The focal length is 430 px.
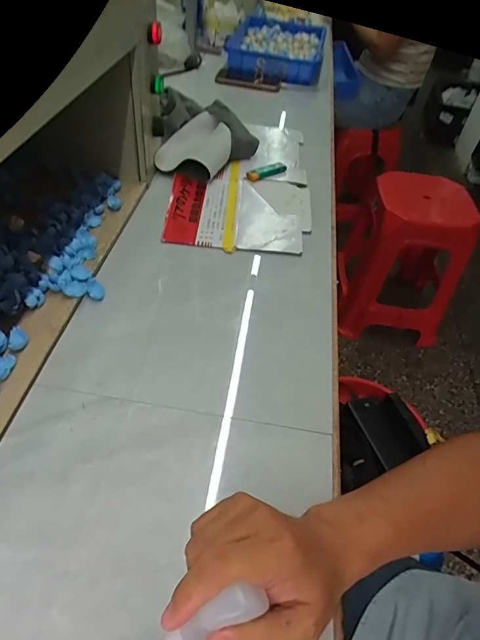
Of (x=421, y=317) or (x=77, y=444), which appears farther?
(x=421, y=317)

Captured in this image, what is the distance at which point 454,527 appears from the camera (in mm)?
370

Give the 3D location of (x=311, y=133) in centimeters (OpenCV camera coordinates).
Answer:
(15.2, -39.9, 91.7)

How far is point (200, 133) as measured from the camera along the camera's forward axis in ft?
2.47

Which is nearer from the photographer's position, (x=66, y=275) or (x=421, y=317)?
(x=66, y=275)

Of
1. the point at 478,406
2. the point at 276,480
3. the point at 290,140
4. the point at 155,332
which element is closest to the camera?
the point at 276,480

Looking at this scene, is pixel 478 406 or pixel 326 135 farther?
pixel 478 406

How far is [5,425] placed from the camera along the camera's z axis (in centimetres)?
40.3

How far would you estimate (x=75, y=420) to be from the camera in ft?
1.37

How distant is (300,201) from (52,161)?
40.4cm

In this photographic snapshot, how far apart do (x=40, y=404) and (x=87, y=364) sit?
0.206 ft

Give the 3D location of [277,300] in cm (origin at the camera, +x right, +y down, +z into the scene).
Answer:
(4.6, -2.4, 52.4)

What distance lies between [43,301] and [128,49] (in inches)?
13.64

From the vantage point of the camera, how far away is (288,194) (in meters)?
0.72

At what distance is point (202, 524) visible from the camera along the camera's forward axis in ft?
0.99

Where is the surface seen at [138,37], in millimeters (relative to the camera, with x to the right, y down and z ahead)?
(-132, -369, 560)

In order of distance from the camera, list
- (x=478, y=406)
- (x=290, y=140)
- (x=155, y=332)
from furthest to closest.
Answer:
(x=478, y=406) > (x=290, y=140) > (x=155, y=332)

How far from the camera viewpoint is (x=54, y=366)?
0.45 metres

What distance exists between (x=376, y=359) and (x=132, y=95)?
1.11m

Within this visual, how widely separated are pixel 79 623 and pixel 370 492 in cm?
24.4

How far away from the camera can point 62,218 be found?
587 mm

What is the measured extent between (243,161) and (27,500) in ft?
2.04

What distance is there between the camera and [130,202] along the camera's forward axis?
0.66 m
